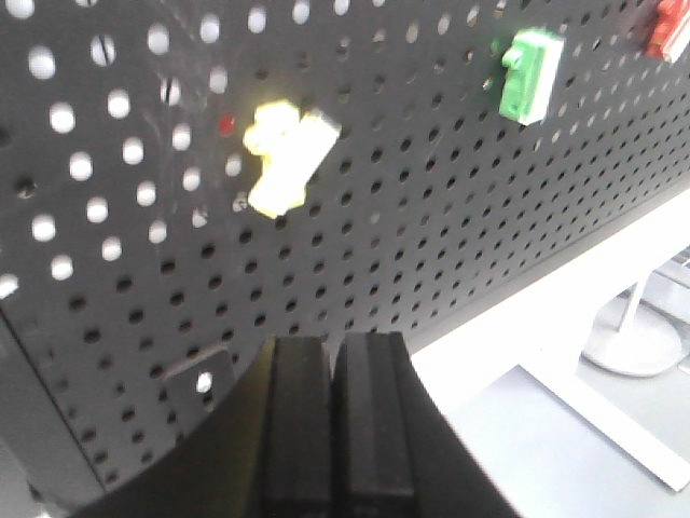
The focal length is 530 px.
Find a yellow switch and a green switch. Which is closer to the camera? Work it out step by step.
Yellow switch: pixel (286, 154), depth ≈ 18.5 cm
Green switch: pixel (528, 73), depth ≈ 23.3 cm
Compare the depths: 18.5 < 23.3
Answer: yellow switch
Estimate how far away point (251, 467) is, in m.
0.07
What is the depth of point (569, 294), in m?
0.38
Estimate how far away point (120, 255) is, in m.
0.18
